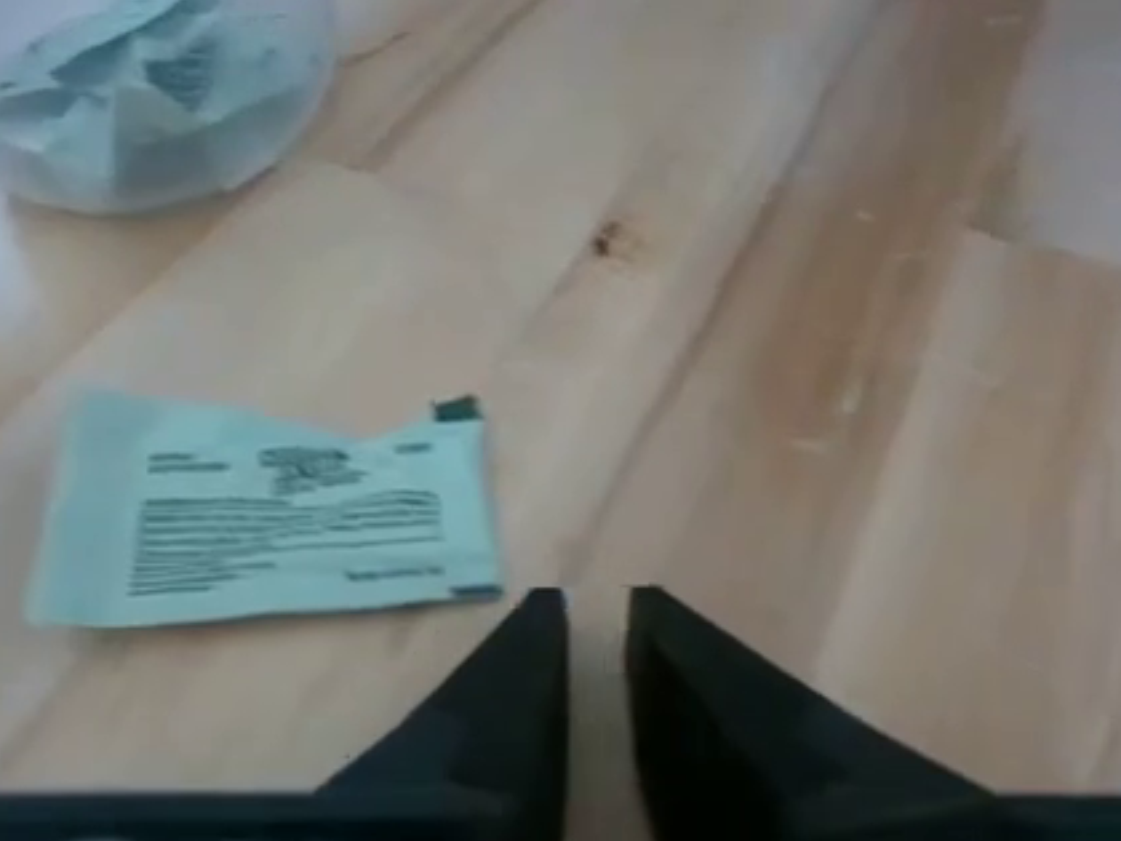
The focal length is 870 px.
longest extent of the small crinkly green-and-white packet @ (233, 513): 65 millimeters.
